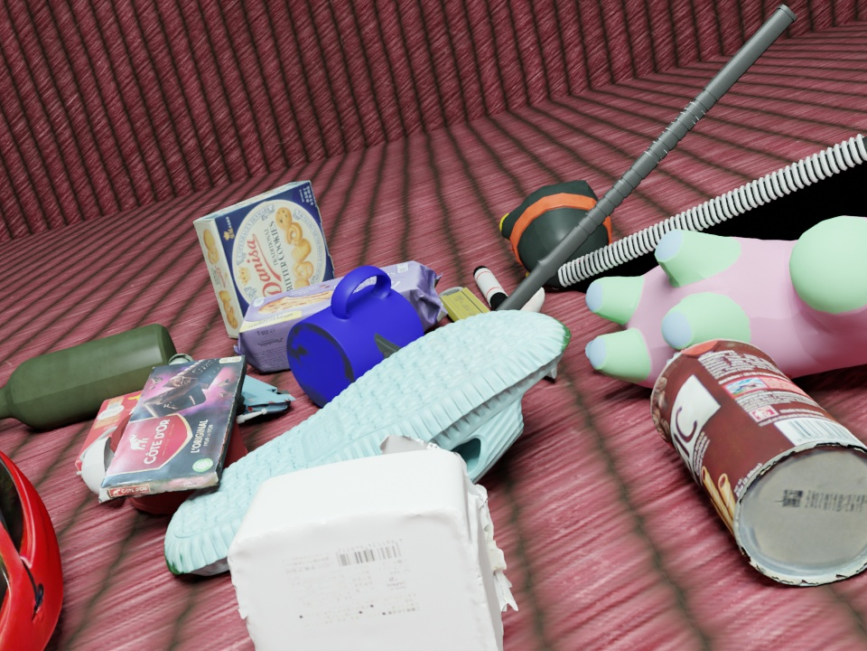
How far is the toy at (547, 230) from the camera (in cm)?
80.6
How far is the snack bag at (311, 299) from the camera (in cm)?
80.8
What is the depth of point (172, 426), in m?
0.560
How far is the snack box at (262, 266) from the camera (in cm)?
94.9
